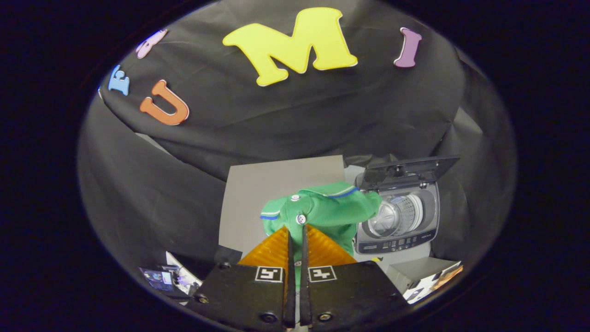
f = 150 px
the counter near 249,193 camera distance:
0.398 metres
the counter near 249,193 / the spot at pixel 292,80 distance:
0.455 metres
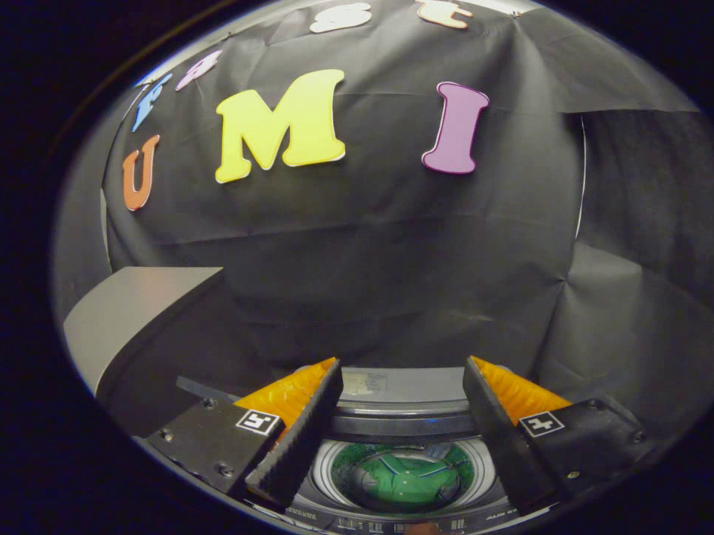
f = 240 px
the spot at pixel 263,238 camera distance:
0.624 metres
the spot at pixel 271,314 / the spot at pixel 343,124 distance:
0.680 metres
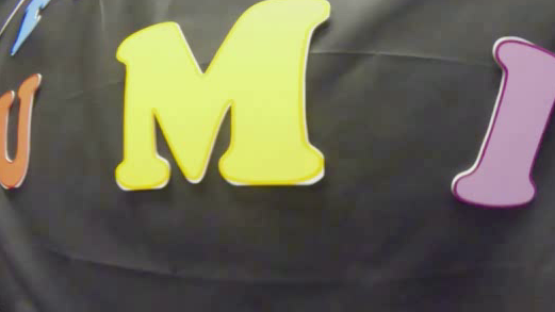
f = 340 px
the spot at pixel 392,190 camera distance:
0.445 metres
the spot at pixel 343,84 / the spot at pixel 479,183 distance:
0.246 metres
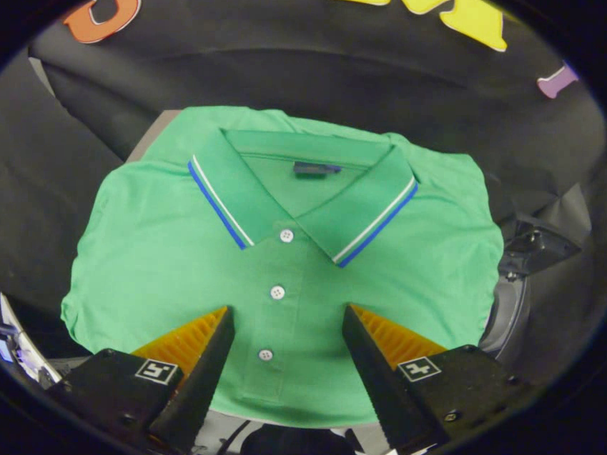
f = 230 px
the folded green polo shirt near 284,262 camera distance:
0.140 metres
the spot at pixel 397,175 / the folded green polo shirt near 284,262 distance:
0.111 metres
